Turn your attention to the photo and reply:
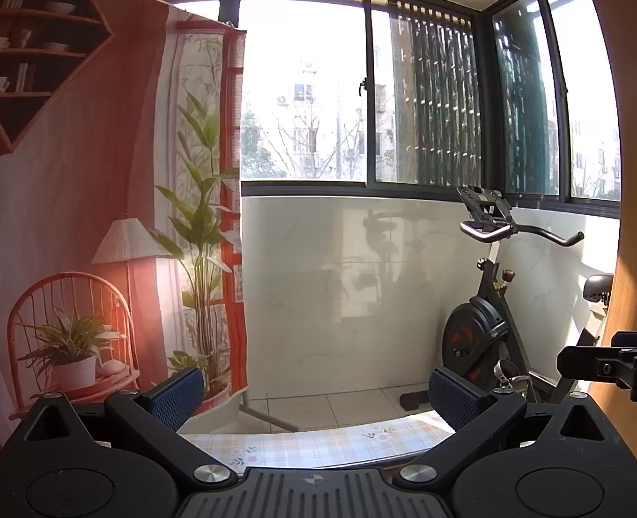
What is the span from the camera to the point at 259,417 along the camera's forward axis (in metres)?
1.405

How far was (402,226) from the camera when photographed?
1634 mm

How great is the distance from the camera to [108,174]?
2.752 ft

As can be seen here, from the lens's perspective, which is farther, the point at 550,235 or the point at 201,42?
the point at 550,235

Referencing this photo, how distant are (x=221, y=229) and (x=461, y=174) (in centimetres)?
137.8

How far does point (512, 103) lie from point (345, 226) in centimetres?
125.7

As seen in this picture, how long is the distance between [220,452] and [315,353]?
1.075 m

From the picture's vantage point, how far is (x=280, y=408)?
1.549 m

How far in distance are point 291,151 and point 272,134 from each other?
123 mm

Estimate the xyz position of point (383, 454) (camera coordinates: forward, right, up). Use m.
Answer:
(0.584, 0.126, -0.370)

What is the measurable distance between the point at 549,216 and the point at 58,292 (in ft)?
5.780

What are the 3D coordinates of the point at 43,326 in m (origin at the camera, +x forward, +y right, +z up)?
(0.701, -0.726, -0.160)

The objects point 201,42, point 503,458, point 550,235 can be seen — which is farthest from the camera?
point 550,235

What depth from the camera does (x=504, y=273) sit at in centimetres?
120.5

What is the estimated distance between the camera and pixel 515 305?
4.605 ft

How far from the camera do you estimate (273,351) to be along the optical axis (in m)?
1.585

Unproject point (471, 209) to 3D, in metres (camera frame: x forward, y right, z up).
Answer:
(1.314, 0.618, 0.209)

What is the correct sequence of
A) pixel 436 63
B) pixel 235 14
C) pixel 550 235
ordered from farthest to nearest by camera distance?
pixel 436 63 → pixel 235 14 → pixel 550 235

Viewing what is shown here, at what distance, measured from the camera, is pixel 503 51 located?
161.3cm

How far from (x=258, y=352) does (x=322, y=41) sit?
1.602m

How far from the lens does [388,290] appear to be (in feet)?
5.491

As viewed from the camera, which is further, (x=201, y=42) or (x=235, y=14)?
(x=235, y=14)

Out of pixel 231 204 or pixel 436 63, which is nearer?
pixel 231 204
